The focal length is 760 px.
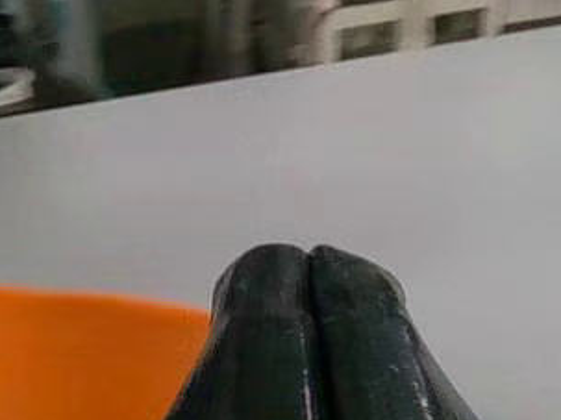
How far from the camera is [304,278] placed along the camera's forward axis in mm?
89

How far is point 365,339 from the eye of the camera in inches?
2.88

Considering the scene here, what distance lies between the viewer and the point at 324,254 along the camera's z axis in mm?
92

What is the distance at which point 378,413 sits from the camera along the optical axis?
64mm

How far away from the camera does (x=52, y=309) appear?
0.28m

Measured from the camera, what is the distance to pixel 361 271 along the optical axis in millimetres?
86
